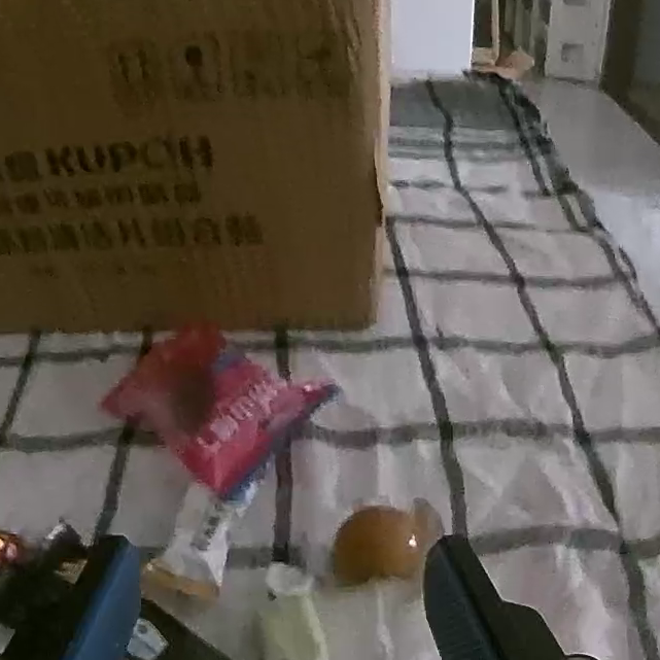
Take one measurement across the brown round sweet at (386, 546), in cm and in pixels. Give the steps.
True size ≈ 2.4 cm
Opposite edges: (383, 503), (389, 580)
Size in pixels = √((389 − 383)² + (580 − 503)²) = 77 px
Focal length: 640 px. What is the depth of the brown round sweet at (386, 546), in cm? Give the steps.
Distance = focal length × true size ÷ size in pixels = 640 × 2.4 ÷ 77 = 19.9 cm
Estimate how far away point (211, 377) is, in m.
0.227
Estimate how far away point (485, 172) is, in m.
0.395
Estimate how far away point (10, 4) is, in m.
0.295
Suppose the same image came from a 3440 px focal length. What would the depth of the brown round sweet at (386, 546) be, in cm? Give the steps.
Distance = focal length × true size ÷ size in pixels = 3440 × 2.4 ÷ 77 = 107.2 cm
